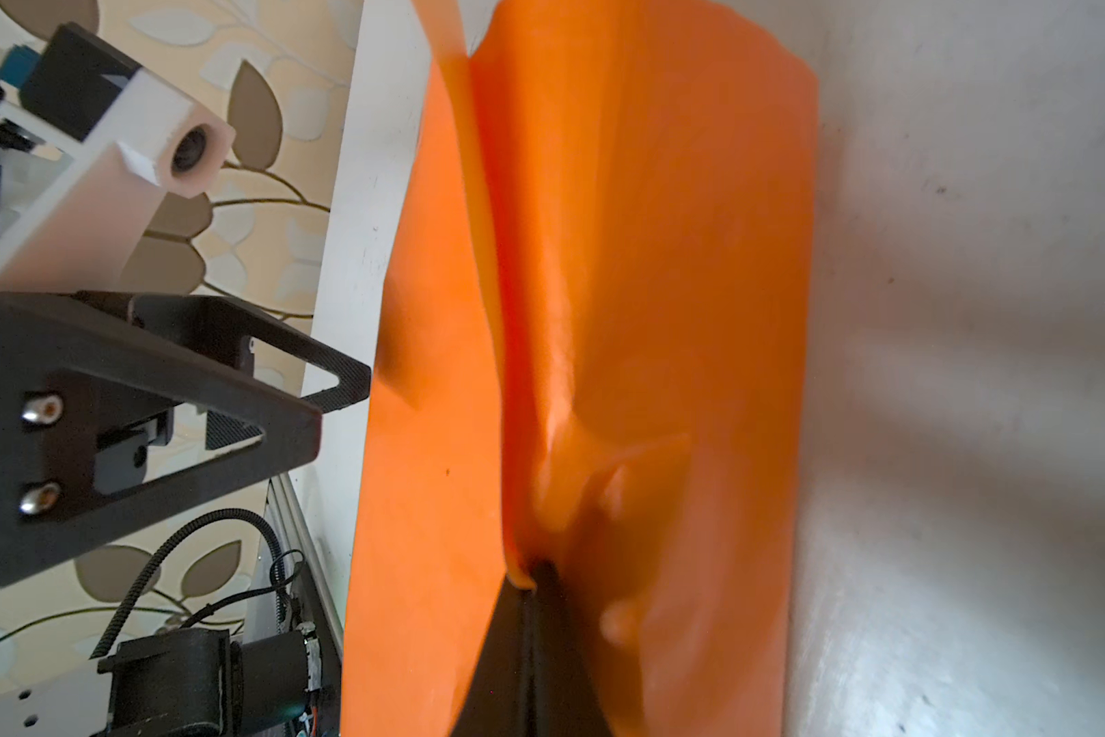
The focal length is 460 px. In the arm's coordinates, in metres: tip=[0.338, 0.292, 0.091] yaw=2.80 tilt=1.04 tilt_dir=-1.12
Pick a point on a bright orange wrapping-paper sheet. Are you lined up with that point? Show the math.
Bright orange wrapping-paper sheet: pixel (531, 329)
Going straight down, the gripper lands at: (724, 531)
Gap right in the image ≈ 0.015 m, ignoring height (the point only appears left of the landing spot because of the viewpoint)
Gap up in the image ≈ 0.047 m
Image right, in the arm's axes = (cos(yaw), sin(yaw)) = (cos(2.80), sin(2.80)) = (-0.942, 0.335)
Image up, in the arm's axes = (-sin(yaw), cos(yaw)) = (-0.335, -0.942)
Move = gap right × image right + gap up × image up = 0.015 × (-0.942, 0.335) + 0.047 × (-0.335, -0.942) = (-0.030, -0.039) m
New position = tip + move = (0.338, 0.292) + (-0.030, -0.039) = (0.308, 0.253) m
Distance to move = √((-0.030)² + (-0.039)²) = 0.049 m
Lined up (within 0.02 m)? 0.049 ≥ 0.02, so no
